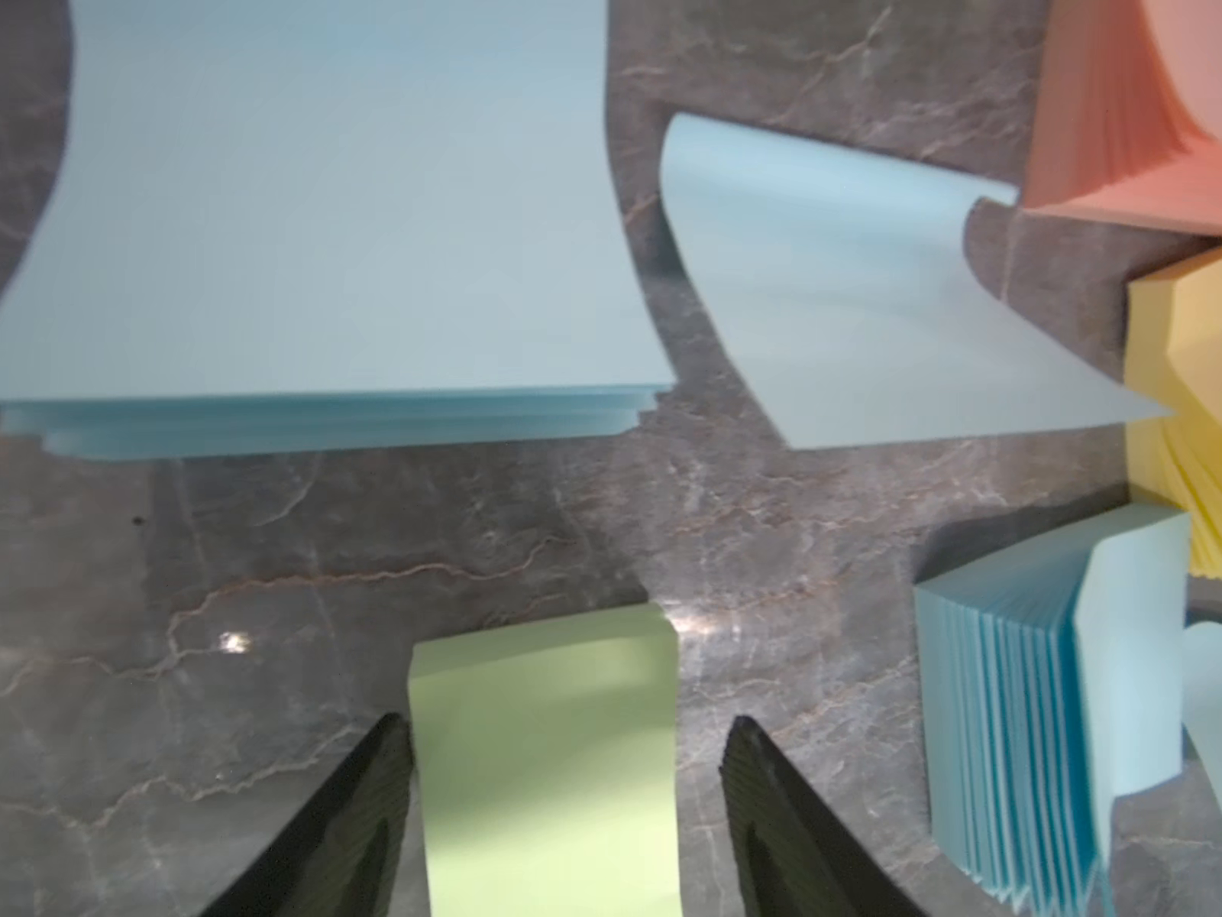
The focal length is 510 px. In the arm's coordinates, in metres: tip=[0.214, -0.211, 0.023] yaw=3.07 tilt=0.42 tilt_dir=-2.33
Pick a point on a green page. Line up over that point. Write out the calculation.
Green page: pixel (539, 704)
Where the gripper would land: (558, 743)
Gap right in the image ≈ -0.004 m
Gap up in the image ≈ 0.008 m
Image right, in the arm's axes = (cos(yaw), sin(yaw)) = (cos(3.07), sin(3.07)) = (-0.997, 0.072)
Image up, in the arm's axes = (-sin(yaw), cos(yaw)) = (-0.072, -0.997)
Move = gap right × image right + gap up × image up = -0.004 × (-0.997, 0.072) + 0.008 × (-0.072, -0.997) = (0.003, -0.008) m
Goal = tip + move = (0.214, -0.211) + (0.003, -0.008) = (0.217, -0.219) m
Length of the move = √(0.003² + (-0.008)²) = 0.009 m
Lined up to begin with (within 0.02 m)? 0.009 < 0.02, so yes
